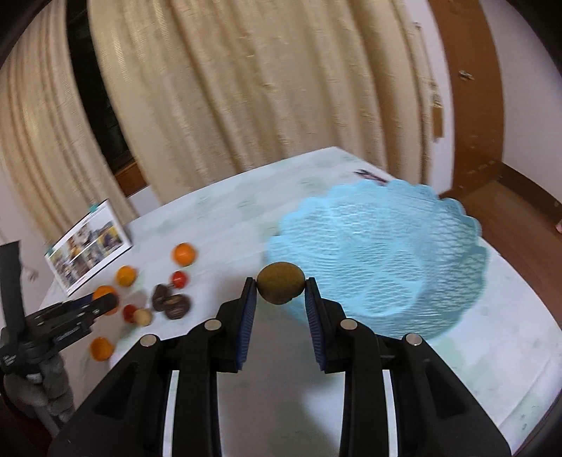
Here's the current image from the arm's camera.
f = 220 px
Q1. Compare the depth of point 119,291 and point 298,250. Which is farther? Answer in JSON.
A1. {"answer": "point 119,291"}

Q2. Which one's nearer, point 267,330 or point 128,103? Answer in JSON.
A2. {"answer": "point 267,330"}

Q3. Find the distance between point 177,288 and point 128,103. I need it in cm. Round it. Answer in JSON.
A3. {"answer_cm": 66}

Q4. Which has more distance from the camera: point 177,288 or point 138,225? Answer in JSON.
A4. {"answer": "point 138,225"}

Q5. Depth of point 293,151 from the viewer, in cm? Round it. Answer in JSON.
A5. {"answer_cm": 70}

